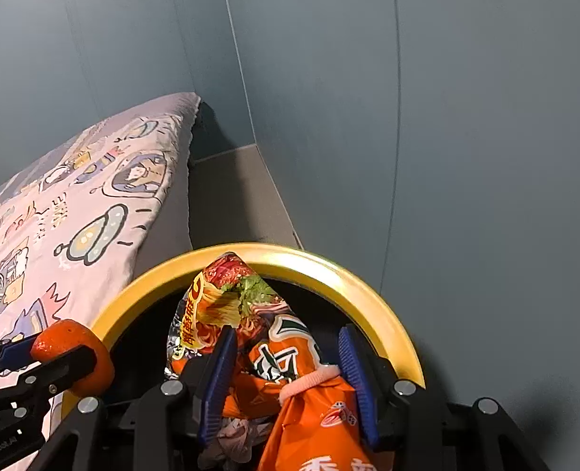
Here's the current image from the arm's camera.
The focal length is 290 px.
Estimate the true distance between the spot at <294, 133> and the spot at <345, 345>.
65.1 cm

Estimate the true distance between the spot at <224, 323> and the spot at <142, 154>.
72.8 cm

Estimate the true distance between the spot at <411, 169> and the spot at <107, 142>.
101.6 cm

